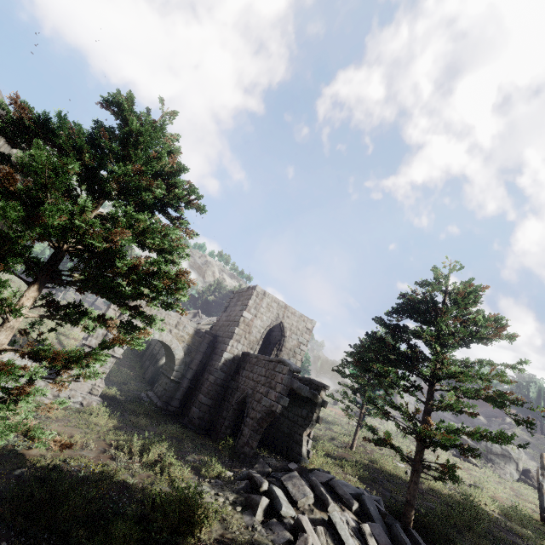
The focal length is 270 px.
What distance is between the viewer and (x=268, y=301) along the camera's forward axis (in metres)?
19.9

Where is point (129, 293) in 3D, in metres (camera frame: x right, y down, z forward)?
(-3.63, 0.53, 6.93)

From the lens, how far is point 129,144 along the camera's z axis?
5.80m

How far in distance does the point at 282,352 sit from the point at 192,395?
6724mm

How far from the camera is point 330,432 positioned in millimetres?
24188

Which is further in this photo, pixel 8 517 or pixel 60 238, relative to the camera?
pixel 8 517

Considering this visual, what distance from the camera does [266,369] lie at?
14.9 m

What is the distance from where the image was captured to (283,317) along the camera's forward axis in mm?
20344

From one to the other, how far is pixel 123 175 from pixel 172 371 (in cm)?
1561

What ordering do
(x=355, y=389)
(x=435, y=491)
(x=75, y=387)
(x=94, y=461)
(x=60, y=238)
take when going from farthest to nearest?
(x=355, y=389)
(x=435, y=491)
(x=75, y=387)
(x=94, y=461)
(x=60, y=238)

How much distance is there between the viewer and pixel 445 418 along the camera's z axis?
204 feet

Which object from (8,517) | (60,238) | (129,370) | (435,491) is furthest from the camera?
(129,370)

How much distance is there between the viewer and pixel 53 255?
602 cm

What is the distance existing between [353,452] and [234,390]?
9671 mm

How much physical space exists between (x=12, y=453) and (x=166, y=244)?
344 inches

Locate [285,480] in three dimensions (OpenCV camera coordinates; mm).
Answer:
(470, 7414, 9703)

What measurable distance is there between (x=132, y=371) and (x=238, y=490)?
21037 millimetres

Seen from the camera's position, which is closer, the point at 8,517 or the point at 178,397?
the point at 8,517

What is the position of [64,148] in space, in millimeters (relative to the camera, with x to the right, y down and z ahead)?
(-4307, -2563, 5637)

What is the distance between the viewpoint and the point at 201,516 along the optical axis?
7.45 meters

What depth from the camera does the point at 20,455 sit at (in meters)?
8.52

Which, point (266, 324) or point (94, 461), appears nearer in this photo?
point (94, 461)

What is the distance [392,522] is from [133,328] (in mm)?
11168
